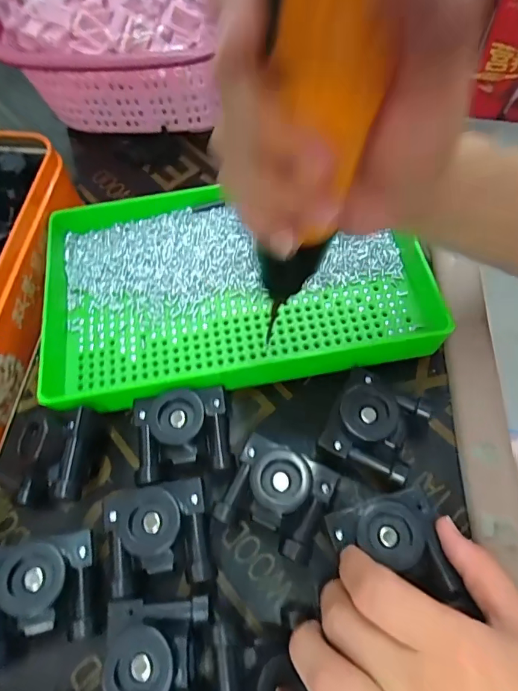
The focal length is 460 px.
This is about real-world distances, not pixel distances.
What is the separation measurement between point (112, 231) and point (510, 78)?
151.8 cm

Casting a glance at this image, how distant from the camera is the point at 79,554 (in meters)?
0.236

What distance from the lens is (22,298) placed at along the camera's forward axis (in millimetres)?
299

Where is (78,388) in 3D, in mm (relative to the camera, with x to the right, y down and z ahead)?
(-115, 27, 291)

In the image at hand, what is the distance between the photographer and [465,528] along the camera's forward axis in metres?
0.251

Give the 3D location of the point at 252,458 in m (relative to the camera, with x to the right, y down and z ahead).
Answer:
(-0.003, 0.062, 0.250)

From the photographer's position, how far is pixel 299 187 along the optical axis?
0.139 m

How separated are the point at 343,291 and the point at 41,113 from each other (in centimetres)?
32.6

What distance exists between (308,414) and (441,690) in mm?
154

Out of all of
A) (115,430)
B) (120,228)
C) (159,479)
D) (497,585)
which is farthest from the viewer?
(120,228)

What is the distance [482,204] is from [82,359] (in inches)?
9.69

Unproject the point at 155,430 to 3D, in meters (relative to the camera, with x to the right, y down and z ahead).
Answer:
(-0.056, 0.046, 0.247)

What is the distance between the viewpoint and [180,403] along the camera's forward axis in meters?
0.260

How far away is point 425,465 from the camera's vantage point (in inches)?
10.64

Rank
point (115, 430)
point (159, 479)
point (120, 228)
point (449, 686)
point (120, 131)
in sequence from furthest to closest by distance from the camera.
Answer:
point (120, 131) → point (120, 228) → point (115, 430) → point (159, 479) → point (449, 686)

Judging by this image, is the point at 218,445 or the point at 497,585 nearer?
the point at 497,585

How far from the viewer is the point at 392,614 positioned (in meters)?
0.179

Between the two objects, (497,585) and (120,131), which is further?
(120,131)

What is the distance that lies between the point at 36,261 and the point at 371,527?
10.43 inches

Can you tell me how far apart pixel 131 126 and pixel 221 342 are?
0.227 meters

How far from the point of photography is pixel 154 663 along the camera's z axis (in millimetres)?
206

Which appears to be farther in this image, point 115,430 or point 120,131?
point 120,131

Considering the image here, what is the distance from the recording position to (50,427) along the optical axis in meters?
0.257
